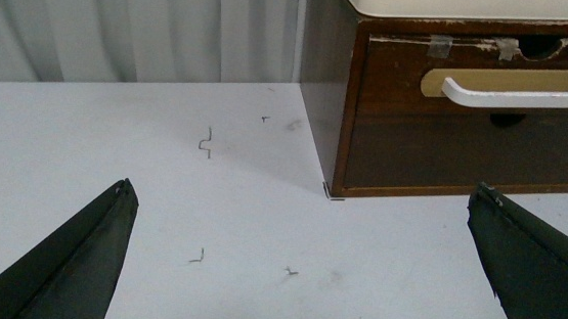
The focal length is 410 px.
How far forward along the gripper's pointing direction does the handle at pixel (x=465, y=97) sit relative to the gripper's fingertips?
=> 0.237 meters forward.
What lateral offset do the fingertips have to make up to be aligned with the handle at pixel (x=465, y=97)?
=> Maybe 0.178 meters to the right.
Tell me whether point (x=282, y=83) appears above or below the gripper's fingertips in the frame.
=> In the frame, point (x=282, y=83) is above the gripper's fingertips.
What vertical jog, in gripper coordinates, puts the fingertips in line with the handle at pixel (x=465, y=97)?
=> Shift 0.111 meters down.
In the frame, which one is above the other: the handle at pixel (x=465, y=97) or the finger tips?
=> The handle at pixel (x=465, y=97) appears above the finger tips in the frame.
